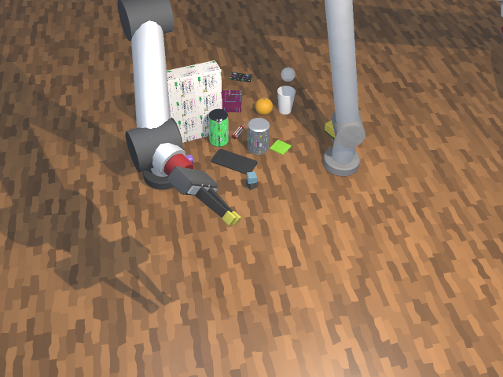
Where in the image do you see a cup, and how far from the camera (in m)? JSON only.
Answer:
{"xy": [285, 99], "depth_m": 1.993}

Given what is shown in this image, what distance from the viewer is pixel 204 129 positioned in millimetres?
1928

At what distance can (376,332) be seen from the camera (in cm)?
142.1

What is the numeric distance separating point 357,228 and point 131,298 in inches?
27.50

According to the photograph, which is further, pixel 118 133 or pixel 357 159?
pixel 118 133

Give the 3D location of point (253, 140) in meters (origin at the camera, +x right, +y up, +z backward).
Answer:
(0.007, 0.163, -1.846)

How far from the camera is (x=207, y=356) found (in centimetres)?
136.4

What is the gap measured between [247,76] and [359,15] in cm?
74.9

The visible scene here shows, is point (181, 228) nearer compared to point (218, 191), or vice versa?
point (181, 228)

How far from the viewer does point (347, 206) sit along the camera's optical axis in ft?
5.676

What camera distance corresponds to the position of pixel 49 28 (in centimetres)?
245.0

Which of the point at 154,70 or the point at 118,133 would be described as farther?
the point at 118,133

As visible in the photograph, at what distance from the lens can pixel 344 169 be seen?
1.802m

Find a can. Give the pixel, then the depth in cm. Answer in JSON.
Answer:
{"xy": [258, 136], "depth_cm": 182.8}

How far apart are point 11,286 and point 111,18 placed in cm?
147.4

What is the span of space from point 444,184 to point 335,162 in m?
0.368

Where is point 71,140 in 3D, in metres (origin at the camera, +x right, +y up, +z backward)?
(-0.632, 0.167, -1.922)

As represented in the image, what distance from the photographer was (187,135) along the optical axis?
1913 millimetres

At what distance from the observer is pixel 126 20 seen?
1.337m
